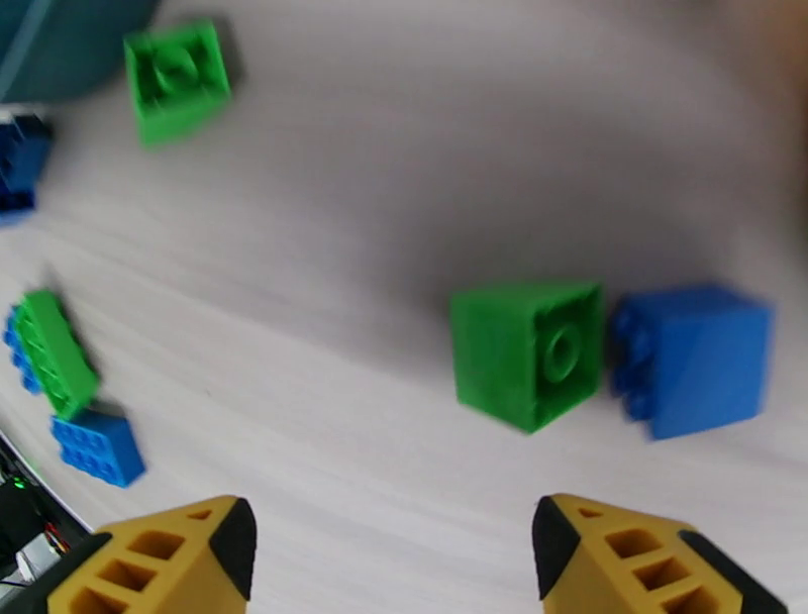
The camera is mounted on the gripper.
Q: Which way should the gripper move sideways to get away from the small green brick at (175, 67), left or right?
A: Right.
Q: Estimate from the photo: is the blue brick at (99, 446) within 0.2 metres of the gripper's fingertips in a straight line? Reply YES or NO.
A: YES.
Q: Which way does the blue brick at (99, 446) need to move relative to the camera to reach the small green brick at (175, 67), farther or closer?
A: Closer.
